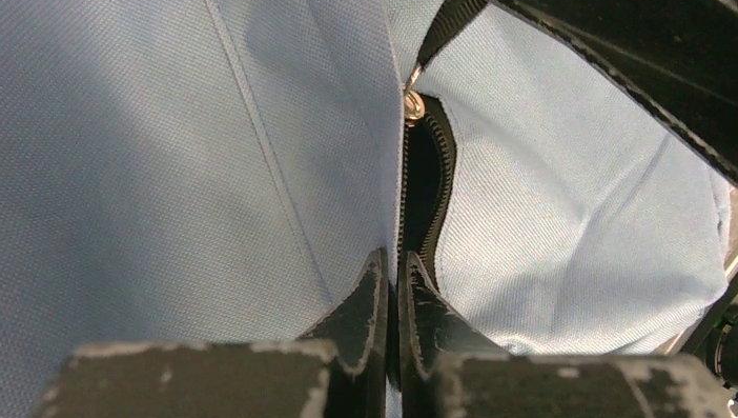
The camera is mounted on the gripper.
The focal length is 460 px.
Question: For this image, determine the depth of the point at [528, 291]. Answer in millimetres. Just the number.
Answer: 181

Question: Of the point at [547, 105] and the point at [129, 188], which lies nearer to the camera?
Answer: point at [129, 188]

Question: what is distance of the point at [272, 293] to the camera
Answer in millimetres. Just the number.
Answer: 156

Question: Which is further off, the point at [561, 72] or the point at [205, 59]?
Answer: point at [561, 72]

